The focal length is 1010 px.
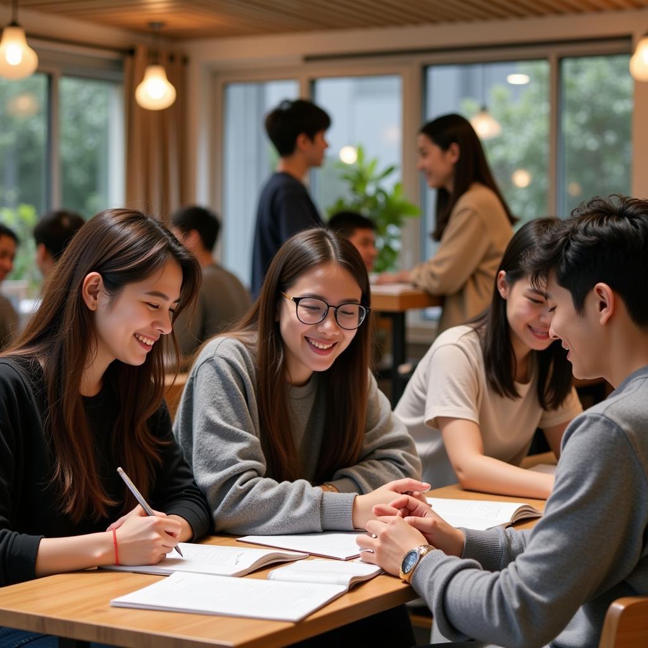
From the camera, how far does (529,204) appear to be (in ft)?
20.9

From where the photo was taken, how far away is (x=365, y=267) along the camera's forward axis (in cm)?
223

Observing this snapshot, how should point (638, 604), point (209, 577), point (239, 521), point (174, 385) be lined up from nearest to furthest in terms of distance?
1. point (638, 604)
2. point (209, 577)
3. point (239, 521)
4. point (174, 385)

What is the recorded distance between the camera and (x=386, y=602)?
1571 millimetres

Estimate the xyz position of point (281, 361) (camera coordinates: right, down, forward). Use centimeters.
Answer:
(-9, 8, 215)

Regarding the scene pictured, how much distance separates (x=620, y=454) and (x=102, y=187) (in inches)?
245

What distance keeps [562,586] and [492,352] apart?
1256mm

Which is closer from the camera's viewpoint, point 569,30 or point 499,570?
point 499,570

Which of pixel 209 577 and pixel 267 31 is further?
pixel 267 31

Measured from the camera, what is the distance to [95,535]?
1.67 m

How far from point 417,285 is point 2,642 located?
2800mm

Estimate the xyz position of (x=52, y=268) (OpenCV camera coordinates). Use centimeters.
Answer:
(-51, -10, 190)

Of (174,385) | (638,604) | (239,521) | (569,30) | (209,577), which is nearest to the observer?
(638,604)

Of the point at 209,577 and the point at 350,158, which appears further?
the point at 350,158

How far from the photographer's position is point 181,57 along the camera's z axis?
715 centimetres

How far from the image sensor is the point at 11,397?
1.75m

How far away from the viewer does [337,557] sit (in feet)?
5.76

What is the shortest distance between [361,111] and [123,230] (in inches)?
203

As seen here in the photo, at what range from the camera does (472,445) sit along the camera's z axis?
2.43 meters

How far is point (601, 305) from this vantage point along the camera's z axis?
1.45m

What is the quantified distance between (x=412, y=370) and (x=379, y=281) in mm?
462

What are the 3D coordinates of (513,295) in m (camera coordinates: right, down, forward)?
(0.48, -0.07, 2.54)

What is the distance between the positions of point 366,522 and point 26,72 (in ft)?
11.8
